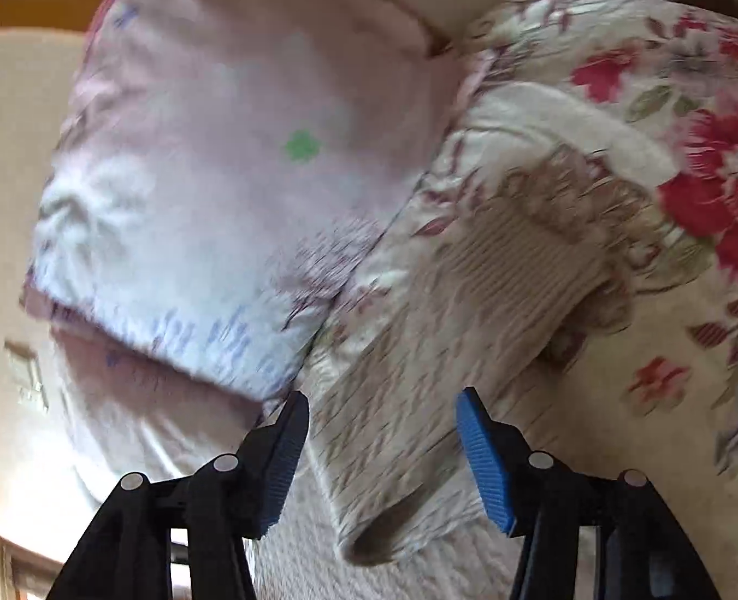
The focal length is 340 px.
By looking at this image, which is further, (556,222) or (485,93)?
(485,93)

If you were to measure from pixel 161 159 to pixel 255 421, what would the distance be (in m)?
0.29

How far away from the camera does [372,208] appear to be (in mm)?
240

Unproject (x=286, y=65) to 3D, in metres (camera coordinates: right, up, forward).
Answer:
(-0.049, 0.136, 0.156)

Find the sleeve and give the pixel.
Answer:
[394, 448]

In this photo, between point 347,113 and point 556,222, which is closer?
point 556,222

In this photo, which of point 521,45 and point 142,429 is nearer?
point 521,45

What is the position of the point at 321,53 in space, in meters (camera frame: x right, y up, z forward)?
(-0.029, 0.145, 0.158)

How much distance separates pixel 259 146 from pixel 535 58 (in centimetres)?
21.3

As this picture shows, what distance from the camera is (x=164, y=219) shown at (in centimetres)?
19.7

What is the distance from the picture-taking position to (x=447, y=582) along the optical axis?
5.23 inches

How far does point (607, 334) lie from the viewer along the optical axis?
116 millimetres

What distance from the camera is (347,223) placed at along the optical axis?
0.24 meters

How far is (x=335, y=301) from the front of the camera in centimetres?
29.6

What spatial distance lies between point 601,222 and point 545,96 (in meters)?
0.11

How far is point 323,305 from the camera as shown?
0.29 metres

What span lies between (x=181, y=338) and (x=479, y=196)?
0.28m

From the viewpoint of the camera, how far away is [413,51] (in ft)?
0.59
